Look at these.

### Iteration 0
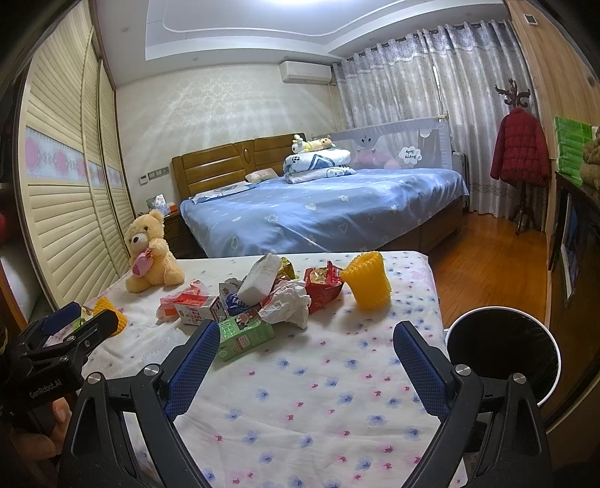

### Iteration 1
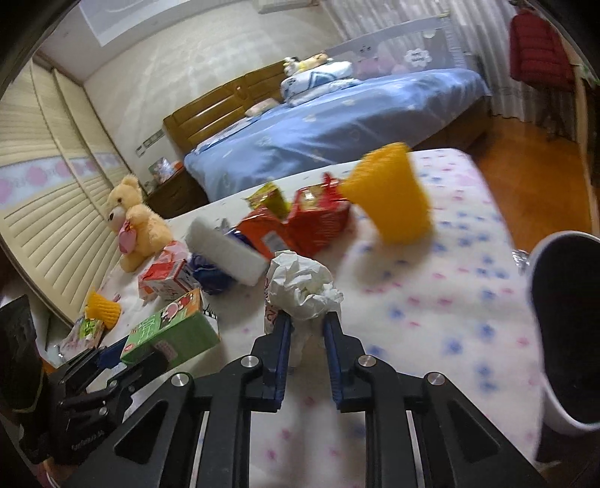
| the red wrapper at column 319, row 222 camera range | 0.21 metres |
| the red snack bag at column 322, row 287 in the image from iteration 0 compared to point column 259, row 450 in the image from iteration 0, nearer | point column 259, row 450 in the image from iteration 0 |
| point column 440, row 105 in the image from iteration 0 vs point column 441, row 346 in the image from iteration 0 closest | point column 441, row 346 in the image from iteration 0 |
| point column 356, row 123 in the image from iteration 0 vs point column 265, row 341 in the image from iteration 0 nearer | point column 265, row 341 in the image from iteration 0 |
